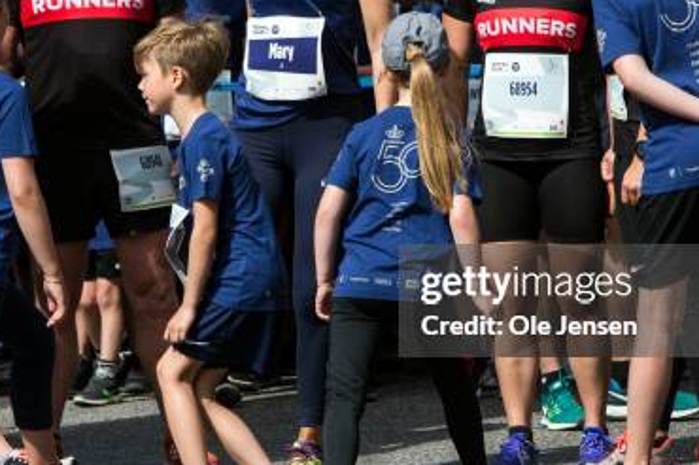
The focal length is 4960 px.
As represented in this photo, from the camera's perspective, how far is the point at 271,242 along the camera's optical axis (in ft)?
49.4

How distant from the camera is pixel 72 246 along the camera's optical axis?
1648cm

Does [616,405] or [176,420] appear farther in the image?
[616,405]

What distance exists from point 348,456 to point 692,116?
140 cm

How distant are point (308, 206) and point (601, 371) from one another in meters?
1.16

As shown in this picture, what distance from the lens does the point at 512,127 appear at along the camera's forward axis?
54.0 ft

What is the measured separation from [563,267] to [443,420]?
245cm

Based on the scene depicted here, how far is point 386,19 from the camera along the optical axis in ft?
54.9

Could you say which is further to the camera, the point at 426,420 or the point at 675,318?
the point at 426,420

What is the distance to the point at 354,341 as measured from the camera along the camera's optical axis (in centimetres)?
1465

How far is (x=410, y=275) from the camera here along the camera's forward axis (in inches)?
578

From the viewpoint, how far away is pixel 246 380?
21.1 meters

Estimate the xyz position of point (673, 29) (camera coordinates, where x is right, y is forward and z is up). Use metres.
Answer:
(0.95, 14.56, 0.60)

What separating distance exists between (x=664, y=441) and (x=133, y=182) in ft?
6.44

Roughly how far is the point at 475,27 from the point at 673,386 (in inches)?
58.3

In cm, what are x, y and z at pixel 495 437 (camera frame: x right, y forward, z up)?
(53, 1792, -74)

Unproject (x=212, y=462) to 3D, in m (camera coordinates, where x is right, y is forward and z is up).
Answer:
(-0.46, 16.77, -0.78)

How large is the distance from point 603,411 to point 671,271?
1.57 m

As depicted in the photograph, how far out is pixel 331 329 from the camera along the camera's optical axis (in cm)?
1483

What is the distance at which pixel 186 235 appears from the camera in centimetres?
1507

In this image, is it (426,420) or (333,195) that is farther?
(426,420)
